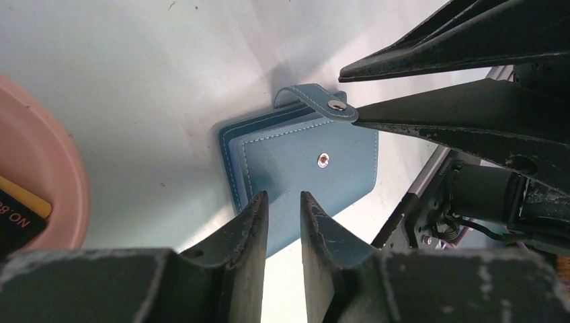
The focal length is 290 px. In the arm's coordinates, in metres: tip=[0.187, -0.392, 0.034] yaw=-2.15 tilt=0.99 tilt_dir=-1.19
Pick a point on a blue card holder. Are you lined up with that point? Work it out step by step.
Blue card holder: pixel (273, 144)
Going straight down, the gripper lands at: (274, 194)
Error right in the picture ≈ -0.002 m
Error up in the picture ≈ 0.027 m
Picture right, in the arm's axes = (cos(yaw), sin(yaw)) = (cos(-2.15), sin(-2.15)) = (-0.547, -0.837)
Picture up, in the arm's axes = (-sin(yaw), cos(yaw)) = (0.837, -0.547)
Move = error right × picture right + error up × picture up = -0.002 × (-0.547, -0.837) + 0.027 × (0.837, -0.547) = (0.024, -0.013) m
Goal = tip + move = (0.187, -0.392) + (0.024, -0.013) = (0.211, -0.405) m
Distance to move = √(0.024² + (-0.013)²) = 0.027 m
Lined up (within 0.02 m)? 0.027 ≥ 0.02, so no
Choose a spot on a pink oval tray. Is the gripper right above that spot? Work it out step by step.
Pink oval tray: pixel (40, 159)
Going straight down, the gripper lands at: (274, 194)
Error right in the picture ≈ -0.094 m
Error up in the picture ≈ 0.026 m
Picture right, in the arm's axes = (cos(yaw), sin(yaw)) = (cos(-2.15), sin(-2.15)) = (-0.547, -0.837)
Picture up, in the arm's axes = (-sin(yaw), cos(yaw)) = (0.837, -0.547)
Move = error right × picture right + error up × picture up = -0.094 × (-0.547, -0.837) + 0.026 × (0.837, -0.547) = (0.073, 0.064) m
Goal = tip + move = (0.187, -0.392) + (0.073, 0.064) = (0.260, -0.328) m
Distance to move = √(0.073² + 0.064²) = 0.097 m
Lined up (within 0.02 m)? 0.097 ≥ 0.02, so no
